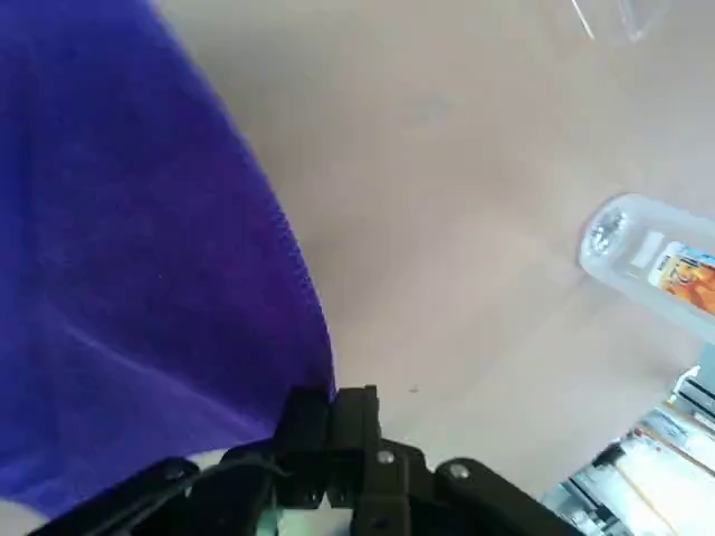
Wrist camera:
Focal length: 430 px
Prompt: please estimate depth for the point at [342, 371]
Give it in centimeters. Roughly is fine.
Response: Roughly 35 cm.

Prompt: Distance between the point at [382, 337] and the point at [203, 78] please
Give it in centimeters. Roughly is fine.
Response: Roughly 23 cm.

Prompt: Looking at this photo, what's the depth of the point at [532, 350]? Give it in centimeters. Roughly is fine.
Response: Roughly 47 cm.

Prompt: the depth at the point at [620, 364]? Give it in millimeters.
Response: Roughly 616 mm.

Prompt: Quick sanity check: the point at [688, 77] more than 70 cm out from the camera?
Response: No.

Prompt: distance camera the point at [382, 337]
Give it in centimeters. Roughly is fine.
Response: Roughly 35 cm.

